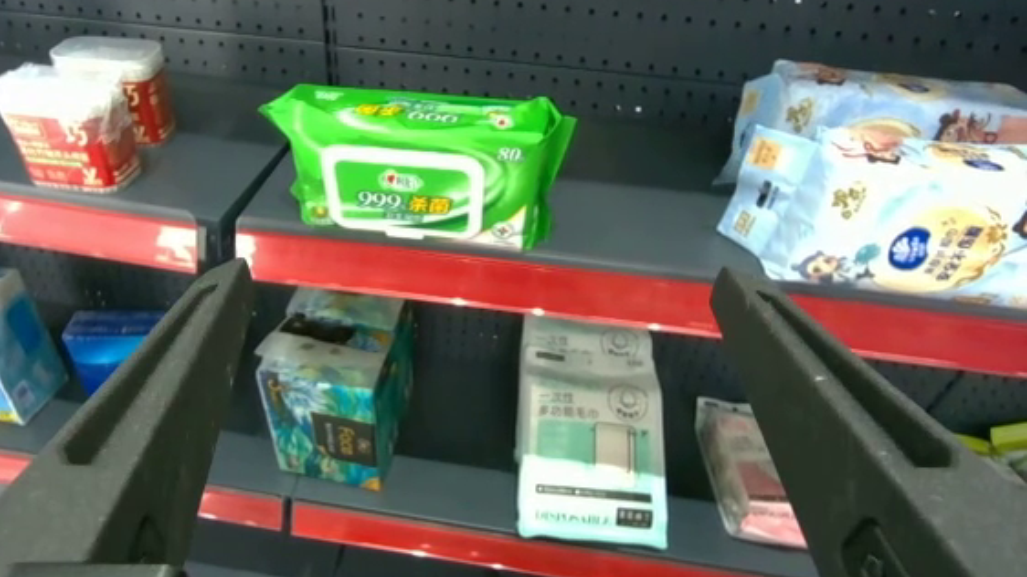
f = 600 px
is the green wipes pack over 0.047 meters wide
yes
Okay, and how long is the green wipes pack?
0.19 meters
